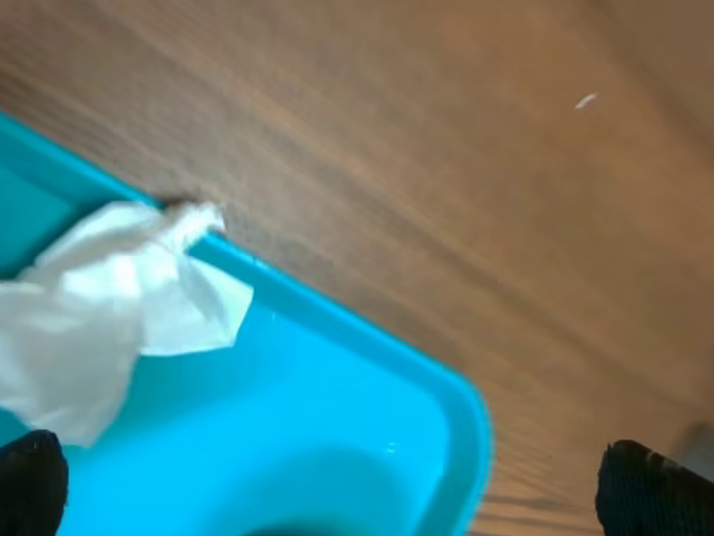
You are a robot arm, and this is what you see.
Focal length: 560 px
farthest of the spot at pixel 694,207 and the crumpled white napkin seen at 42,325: spot at pixel 694,207
